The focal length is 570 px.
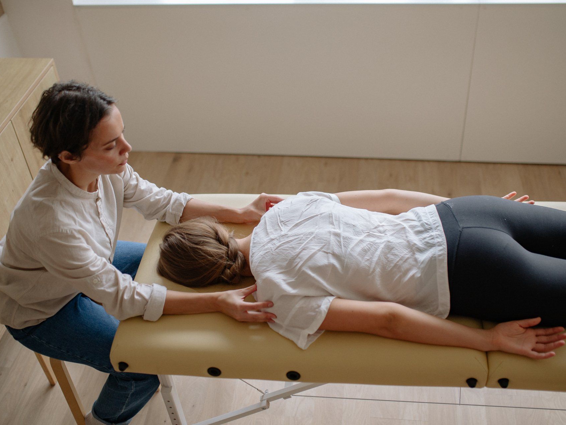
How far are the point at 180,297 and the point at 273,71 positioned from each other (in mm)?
1507

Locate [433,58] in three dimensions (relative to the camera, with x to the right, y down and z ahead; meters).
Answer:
(0.67, -0.68, 2.51)

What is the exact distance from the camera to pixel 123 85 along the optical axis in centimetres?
278

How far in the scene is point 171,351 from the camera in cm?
136

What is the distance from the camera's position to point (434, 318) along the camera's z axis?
52.4 inches

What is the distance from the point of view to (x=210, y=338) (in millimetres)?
1367

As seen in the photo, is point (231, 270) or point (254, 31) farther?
point (254, 31)

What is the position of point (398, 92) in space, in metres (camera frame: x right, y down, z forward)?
(0.53, -0.55, 2.63)

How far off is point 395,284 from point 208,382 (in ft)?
2.81

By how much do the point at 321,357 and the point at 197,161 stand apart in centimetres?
177

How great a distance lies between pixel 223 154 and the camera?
9.65 ft

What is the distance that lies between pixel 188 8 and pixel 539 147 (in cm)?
176

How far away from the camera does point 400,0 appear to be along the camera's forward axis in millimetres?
2403

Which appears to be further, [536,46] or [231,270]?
[536,46]

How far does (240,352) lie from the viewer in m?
1.33

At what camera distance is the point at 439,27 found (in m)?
2.42

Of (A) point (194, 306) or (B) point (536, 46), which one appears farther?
(B) point (536, 46)

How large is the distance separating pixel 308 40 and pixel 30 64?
1152 millimetres

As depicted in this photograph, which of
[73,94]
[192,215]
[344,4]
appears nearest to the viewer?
[73,94]

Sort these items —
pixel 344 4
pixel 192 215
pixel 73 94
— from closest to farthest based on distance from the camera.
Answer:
pixel 73 94
pixel 192 215
pixel 344 4

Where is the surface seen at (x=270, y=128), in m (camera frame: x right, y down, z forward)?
(-0.06, -0.42, 2.84)

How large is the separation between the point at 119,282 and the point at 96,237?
0.18 m

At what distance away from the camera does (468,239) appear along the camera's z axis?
1.38 m
